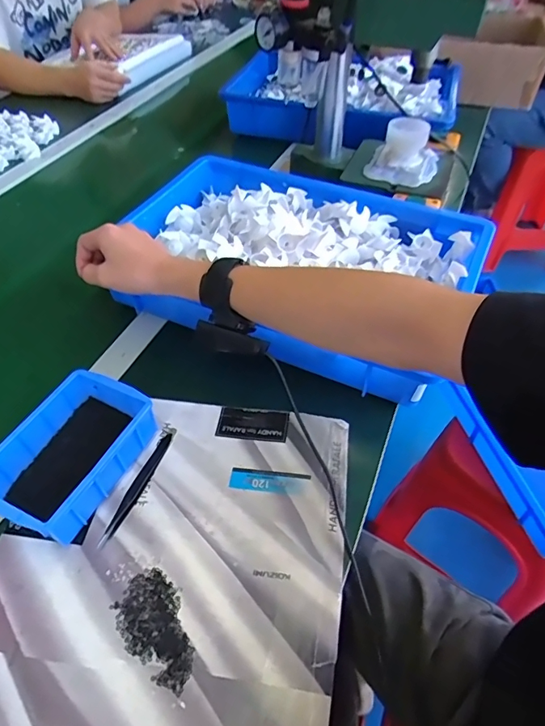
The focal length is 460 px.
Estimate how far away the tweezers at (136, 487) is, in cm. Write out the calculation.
Opposite edges: (170, 427), (100, 548)
Actual span parallel to the image plane ≈ 13.0 cm
Span in the image = √((170 - 100)² + (548 - 427)²) = 140 px
Distance = focal length × actual span / span in the image = 460 × 13.0 / 140 = 42.7 cm
